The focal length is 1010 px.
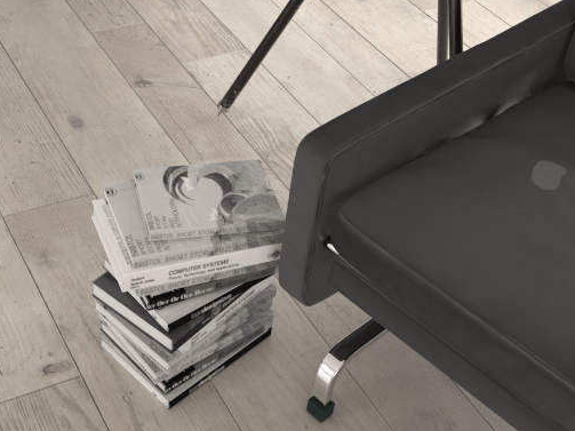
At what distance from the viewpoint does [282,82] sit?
2781 millimetres

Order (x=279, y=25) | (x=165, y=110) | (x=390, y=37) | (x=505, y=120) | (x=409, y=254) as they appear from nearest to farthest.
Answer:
(x=409, y=254) → (x=505, y=120) → (x=279, y=25) → (x=165, y=110) → (x=390, y=37)

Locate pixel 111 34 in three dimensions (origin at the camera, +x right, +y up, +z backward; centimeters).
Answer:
(-51, 52, -286)

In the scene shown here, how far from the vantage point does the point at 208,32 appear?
2.93 meters

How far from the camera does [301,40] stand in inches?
117

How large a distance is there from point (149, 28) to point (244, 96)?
0.42 meters

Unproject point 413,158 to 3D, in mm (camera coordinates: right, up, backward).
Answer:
(219, 101, -1794)

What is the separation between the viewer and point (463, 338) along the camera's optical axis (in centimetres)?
150

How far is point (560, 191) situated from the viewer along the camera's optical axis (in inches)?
66.5

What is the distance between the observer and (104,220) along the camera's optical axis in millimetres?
1801

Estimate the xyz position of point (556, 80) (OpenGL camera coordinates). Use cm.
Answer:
(55, 28, -210)

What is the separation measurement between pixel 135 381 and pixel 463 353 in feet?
2.24

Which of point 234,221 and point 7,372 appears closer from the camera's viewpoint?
point 234,221

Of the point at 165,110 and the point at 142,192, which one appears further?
the point at 165,110

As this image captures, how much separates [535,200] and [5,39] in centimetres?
169

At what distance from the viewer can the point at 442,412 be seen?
1998 millimetres

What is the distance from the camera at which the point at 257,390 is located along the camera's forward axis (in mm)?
1972

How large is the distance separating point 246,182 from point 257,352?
373 mm

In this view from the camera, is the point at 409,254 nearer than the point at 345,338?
Yes

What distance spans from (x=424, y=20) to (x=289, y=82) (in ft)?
2.02

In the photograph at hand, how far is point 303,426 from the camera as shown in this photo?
6.32ft

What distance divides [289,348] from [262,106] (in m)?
0.83

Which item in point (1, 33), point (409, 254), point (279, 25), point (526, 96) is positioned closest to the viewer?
point (409, 254)
